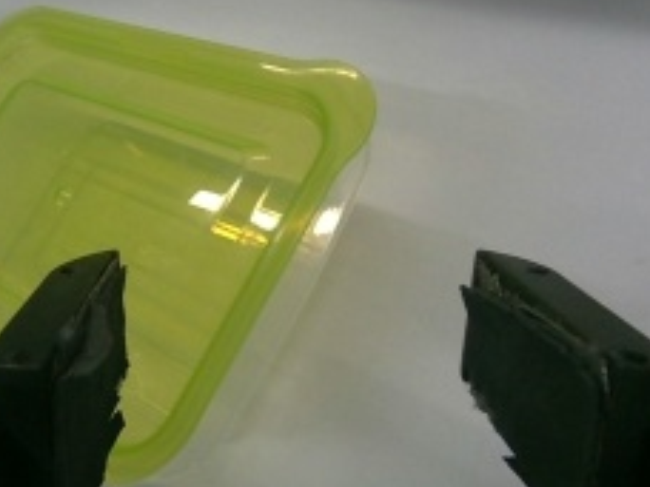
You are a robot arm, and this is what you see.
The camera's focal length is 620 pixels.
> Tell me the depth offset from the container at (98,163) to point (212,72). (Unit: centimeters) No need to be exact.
Approximately -6 centimeters.
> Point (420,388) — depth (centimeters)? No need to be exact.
Approximately 17 centimeters.
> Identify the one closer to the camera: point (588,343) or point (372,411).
Point (588,343).
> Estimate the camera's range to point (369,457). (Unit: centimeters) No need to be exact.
Approximately 16 centimeters.
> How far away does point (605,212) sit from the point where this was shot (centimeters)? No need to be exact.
Approximately 17 centimeters.
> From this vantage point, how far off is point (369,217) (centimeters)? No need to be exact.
Approximately 19 centimeters.
